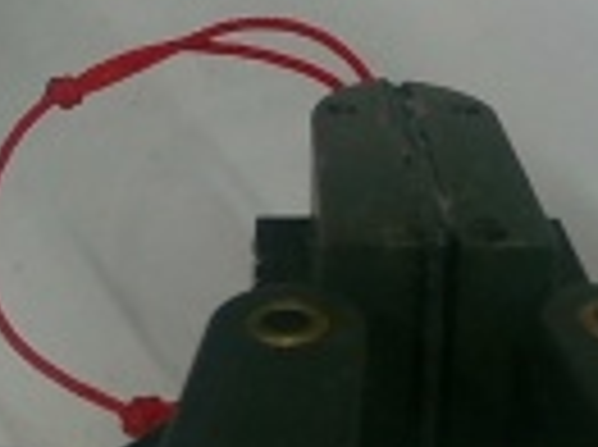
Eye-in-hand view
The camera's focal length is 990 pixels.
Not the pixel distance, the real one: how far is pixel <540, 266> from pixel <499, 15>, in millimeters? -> 87
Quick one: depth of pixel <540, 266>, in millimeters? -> 76
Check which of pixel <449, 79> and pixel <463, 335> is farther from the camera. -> pixel <449, 79>
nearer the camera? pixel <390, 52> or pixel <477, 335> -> pixel <477, 335>
